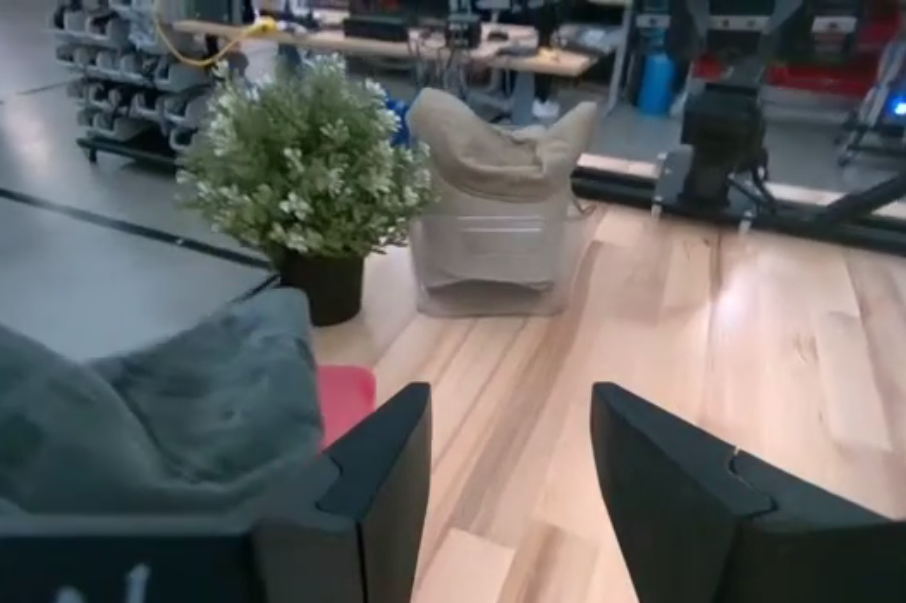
**how wide would u say the plant is
Options: 11 centimetres | 16 centimetres | 7 centimetres | 5 centimetres**
16 centimetres

**Say the depth of the plant.
Options: 6 centimetres | 39 centimetres | 22 centimetres | 12 centimetres**
39 centimetres

